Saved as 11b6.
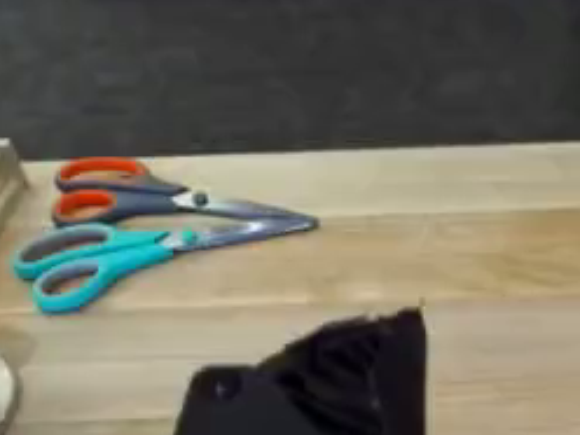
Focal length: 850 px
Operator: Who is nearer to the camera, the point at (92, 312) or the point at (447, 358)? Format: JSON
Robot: {"answer": "point at (447, 358)"}
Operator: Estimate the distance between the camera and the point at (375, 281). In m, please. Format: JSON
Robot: {"answer_m": 0.575}
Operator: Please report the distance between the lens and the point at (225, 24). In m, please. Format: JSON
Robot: {"answer_m": 2.913}
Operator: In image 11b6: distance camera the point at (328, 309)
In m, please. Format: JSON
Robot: {"answer_m": 0.561}
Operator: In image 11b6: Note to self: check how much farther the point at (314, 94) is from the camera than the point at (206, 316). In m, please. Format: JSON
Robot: {"answer_m": 1.913}
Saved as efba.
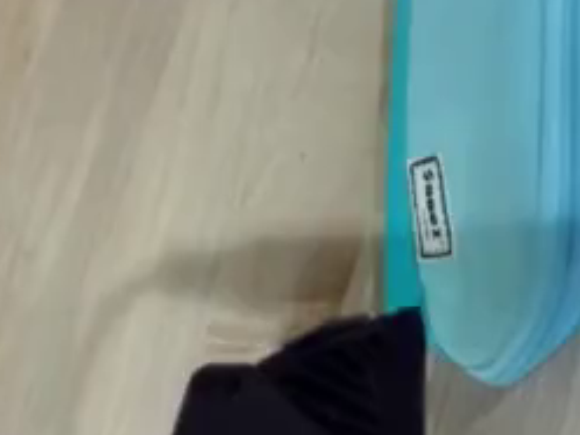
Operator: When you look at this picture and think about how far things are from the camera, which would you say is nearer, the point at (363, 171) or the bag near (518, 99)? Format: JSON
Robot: {"answer": "bag near (518, 99)"}
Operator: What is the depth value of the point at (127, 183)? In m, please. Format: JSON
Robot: {"answer_m": 0.334}
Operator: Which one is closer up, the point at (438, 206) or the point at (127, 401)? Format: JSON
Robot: {"answer": "point at (438, 206)"}
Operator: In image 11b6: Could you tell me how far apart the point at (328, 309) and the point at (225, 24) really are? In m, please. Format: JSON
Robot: {"answer_m": 2.462}
